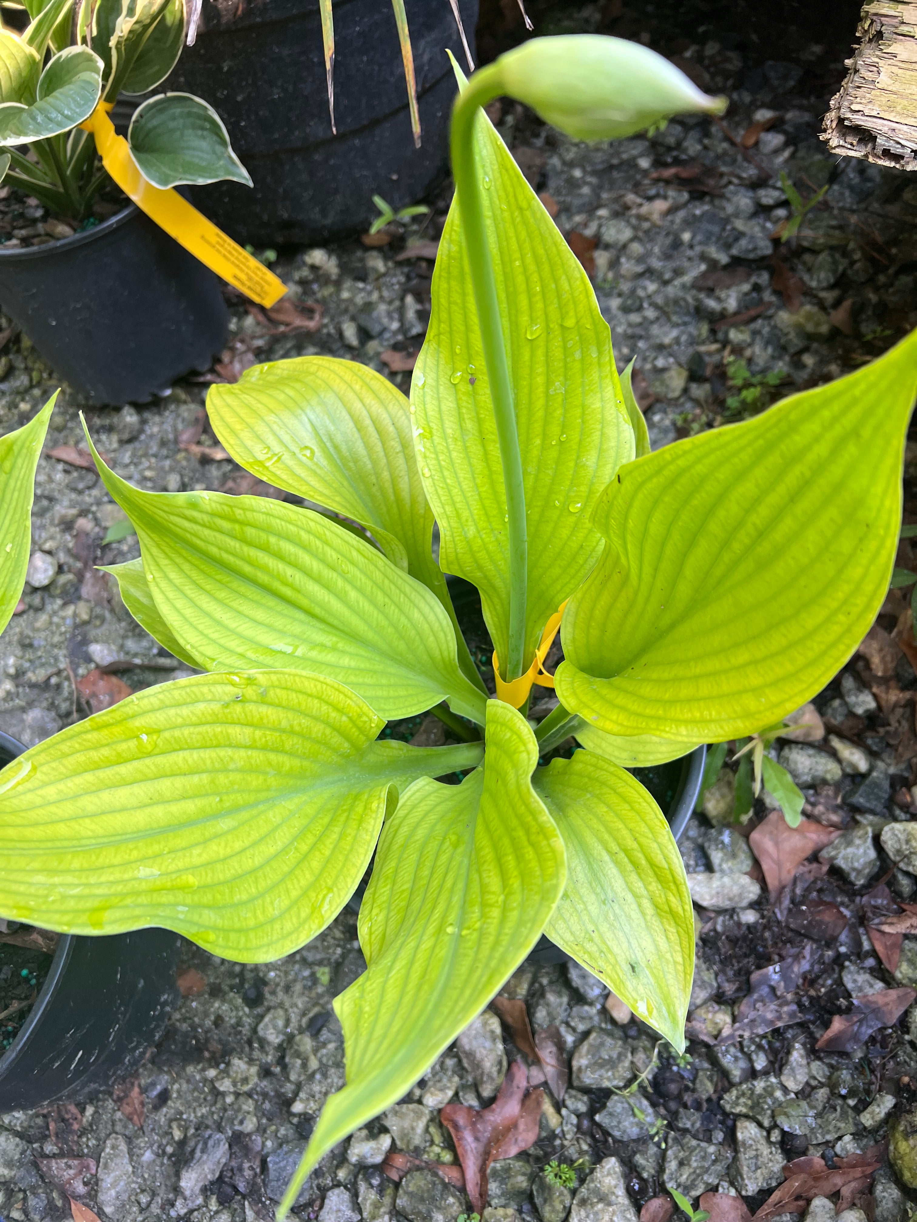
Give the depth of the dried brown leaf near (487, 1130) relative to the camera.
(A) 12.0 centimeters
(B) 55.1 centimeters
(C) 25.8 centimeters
(B) 55.1 centimeters
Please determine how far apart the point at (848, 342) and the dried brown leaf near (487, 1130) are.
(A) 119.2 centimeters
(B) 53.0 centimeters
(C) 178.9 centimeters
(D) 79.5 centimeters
(B) 53.0 centimeters
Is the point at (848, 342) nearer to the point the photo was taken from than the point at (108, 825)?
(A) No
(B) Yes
(A) No
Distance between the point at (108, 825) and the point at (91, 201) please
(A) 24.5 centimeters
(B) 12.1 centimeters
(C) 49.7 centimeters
(C) 49.7 centimeters
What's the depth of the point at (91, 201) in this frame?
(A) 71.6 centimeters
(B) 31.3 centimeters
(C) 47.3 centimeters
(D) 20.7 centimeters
(A) 71.6 centimeters
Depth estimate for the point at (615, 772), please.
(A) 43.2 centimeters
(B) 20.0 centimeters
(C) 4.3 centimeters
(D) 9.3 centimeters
(A) 43.2 centimeters
